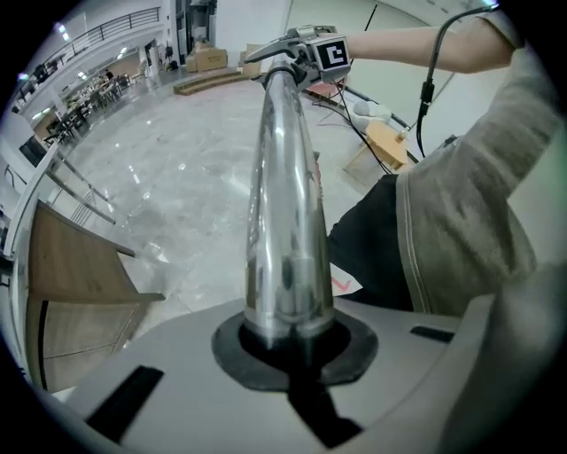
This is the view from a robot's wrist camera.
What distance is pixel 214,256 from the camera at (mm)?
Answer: Around 769 mm.
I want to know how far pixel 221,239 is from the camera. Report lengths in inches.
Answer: 32.2 in or so.
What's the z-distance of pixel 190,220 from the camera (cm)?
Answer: About 82.8 cm.
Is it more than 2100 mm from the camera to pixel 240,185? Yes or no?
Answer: No.
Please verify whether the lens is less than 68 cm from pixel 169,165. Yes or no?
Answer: No.
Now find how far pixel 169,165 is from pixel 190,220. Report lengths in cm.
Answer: My estimate is 71.0 cm.
